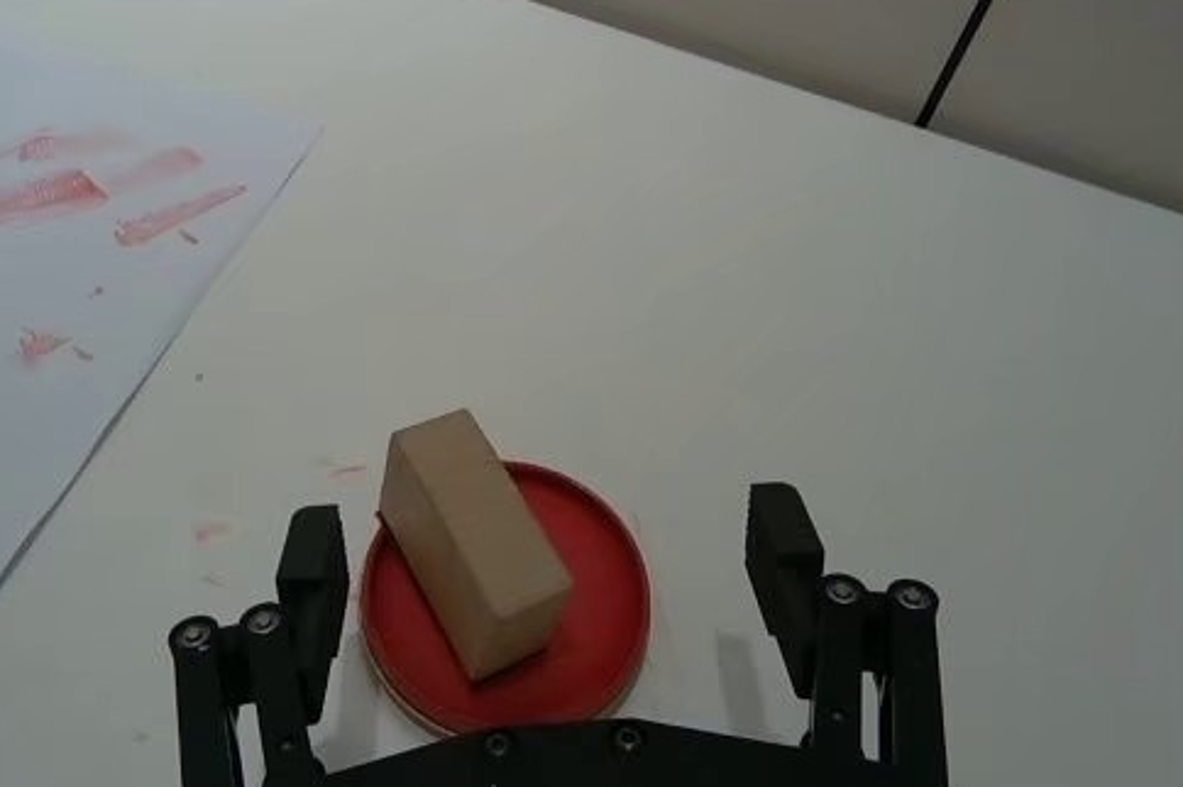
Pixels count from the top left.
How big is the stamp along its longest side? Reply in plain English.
Approximately 55mm.
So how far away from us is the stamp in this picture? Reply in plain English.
About 196mm.
